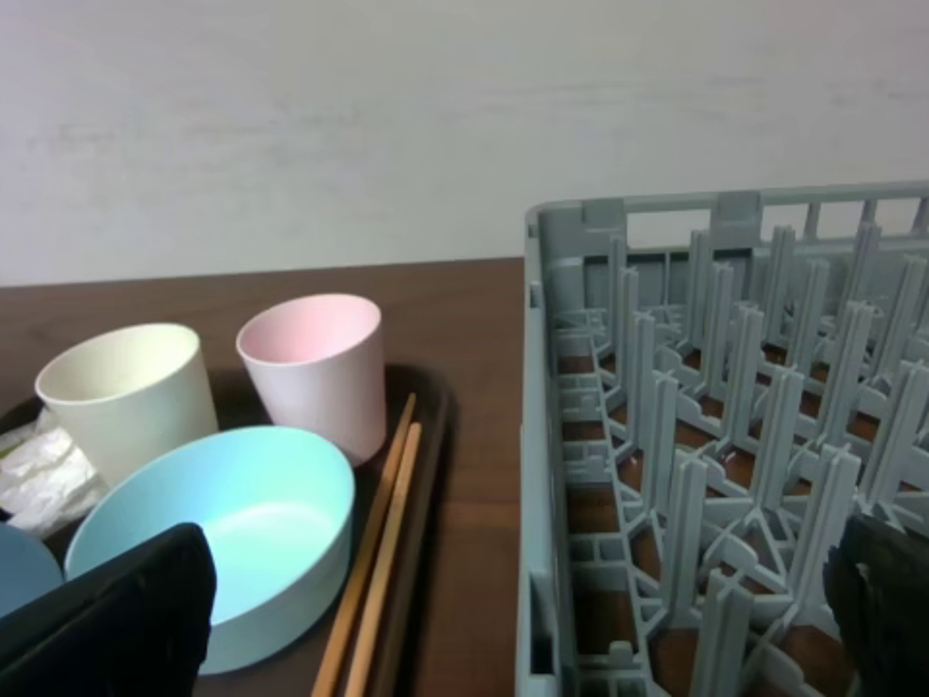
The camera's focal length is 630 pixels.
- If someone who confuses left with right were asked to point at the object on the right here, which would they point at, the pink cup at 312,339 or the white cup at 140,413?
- The white cup
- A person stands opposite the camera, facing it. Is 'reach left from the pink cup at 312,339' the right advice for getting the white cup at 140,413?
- No
